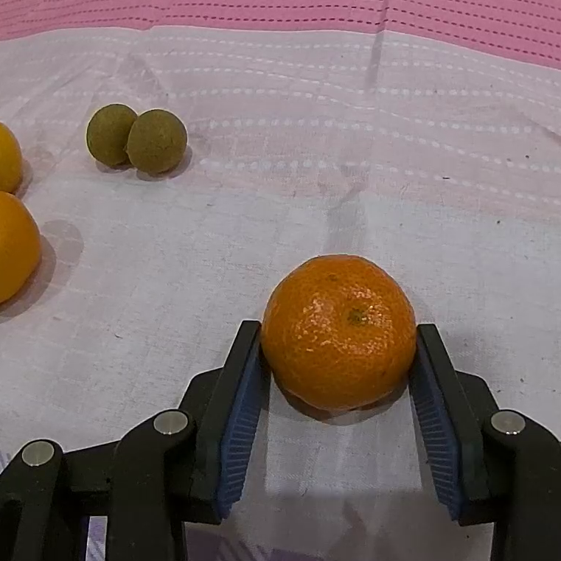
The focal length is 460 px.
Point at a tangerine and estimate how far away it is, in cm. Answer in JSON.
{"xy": [338, 339], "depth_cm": 10.0}
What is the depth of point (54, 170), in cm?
17.1
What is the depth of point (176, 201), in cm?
16.0
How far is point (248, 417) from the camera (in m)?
0.09
